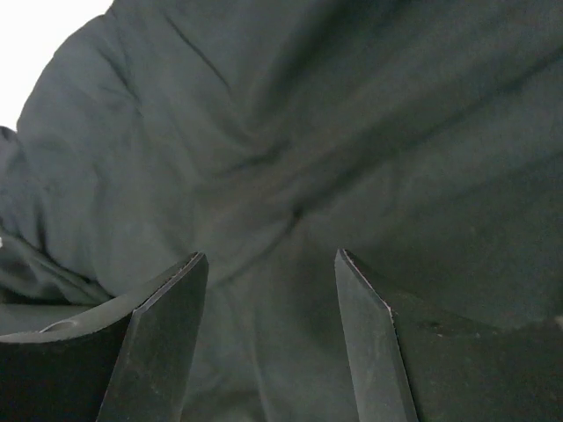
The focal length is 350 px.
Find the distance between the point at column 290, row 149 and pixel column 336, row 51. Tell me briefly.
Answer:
Around 6.6 centimetres, point to point.
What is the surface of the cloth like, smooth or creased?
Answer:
It is creased, with soft folds and wrinkles running across it.
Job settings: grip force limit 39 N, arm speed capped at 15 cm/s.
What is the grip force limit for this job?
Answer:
The grip force limit is 39 N.
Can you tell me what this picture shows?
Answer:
It is a close-up of rumpled dark greenish-grey fabric, with two dark gripper fingers reaching in from the bottom edge and a bright white patch in the top left corner.
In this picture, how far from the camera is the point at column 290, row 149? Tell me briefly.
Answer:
23.2 centimetres from the camera.
